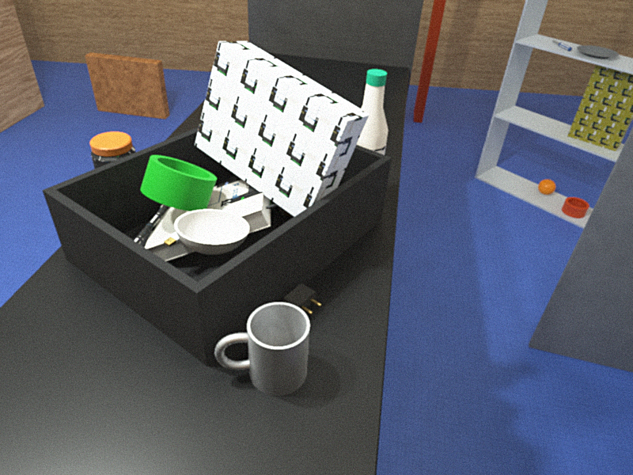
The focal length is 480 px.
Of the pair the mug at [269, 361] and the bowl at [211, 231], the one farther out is the bowl.
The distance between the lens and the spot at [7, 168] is 220.1 centimetres.
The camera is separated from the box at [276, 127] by 64.4 centimetres.
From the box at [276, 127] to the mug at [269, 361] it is 31.0 centimetres.
